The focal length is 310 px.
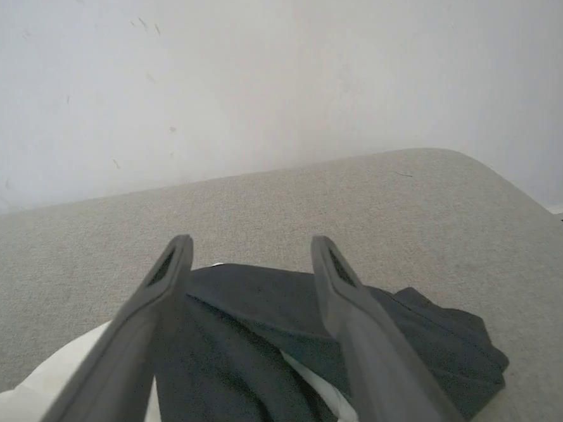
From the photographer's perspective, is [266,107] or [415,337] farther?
[266,107]

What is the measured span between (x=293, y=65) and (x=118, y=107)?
0.296 metres

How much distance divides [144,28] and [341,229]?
398 mm

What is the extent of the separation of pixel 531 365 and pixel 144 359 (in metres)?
0.254

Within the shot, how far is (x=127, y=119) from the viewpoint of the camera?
19.93 inches

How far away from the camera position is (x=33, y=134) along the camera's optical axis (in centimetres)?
50.0

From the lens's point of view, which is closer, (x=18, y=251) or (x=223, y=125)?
(x=18, y=251)

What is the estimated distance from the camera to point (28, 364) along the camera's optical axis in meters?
0.225

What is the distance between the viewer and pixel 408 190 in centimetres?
38.4

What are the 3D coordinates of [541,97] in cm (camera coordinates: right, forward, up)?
(45.8, 57.2, 20.1)

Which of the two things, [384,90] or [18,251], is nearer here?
[18,251]

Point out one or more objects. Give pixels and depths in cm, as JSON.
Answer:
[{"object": "black cloth", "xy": [243, 338], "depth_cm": 20.5}]

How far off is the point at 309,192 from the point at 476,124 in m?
0.397

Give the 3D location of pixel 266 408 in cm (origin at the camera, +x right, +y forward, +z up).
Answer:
(-0.8, 17.6, -11.1)

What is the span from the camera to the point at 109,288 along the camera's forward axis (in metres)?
0.280

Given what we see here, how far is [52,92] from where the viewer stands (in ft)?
1.518

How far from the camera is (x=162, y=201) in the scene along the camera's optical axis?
0.412 meters

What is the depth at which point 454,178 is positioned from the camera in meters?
0.406
